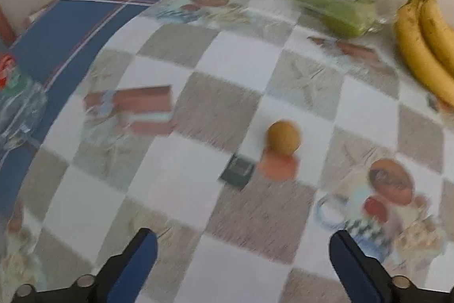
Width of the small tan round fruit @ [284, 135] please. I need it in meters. 0.024 meters
